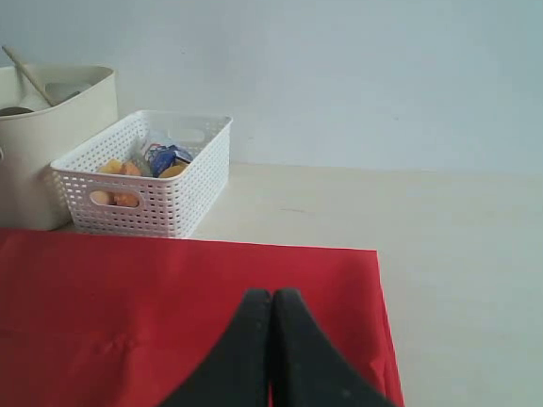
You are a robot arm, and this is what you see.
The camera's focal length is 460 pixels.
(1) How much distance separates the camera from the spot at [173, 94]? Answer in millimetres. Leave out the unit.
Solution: 681
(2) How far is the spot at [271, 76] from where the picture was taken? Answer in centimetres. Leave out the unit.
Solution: 64.6
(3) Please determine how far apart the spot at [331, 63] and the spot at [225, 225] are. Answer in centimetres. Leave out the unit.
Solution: 26.4
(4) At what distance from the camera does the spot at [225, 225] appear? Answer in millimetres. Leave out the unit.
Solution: 552
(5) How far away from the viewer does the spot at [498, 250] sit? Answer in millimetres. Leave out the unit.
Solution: 512
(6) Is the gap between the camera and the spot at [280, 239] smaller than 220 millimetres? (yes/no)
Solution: No
